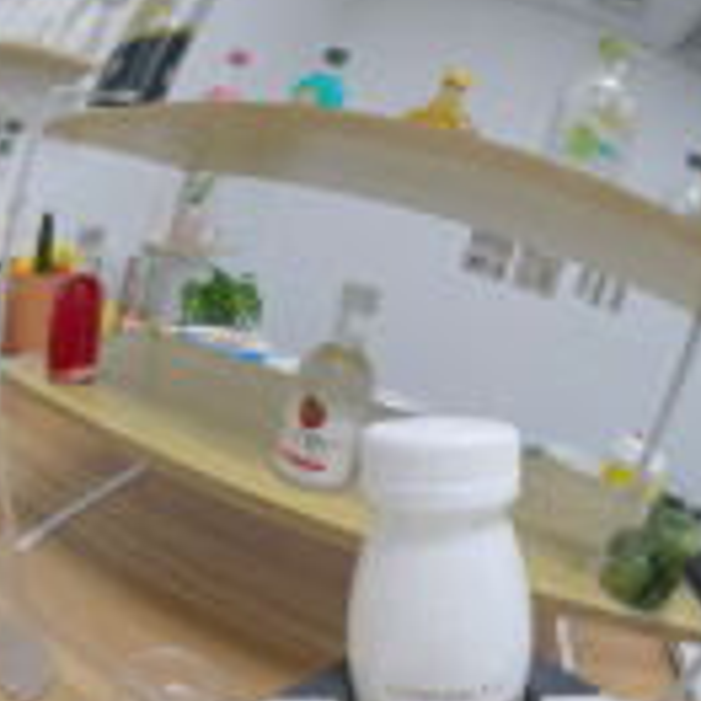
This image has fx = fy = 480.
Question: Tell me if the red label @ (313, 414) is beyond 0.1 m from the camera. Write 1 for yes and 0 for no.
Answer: 1

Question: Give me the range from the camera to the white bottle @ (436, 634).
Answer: Around 8.0 cm.

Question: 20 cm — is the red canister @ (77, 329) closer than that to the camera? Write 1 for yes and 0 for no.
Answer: 0

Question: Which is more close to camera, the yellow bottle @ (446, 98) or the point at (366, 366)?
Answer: The point at (366, 366).

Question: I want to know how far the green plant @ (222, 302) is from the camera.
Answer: Around 145.7 cm.

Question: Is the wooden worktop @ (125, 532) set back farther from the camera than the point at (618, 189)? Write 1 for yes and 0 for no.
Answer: 1

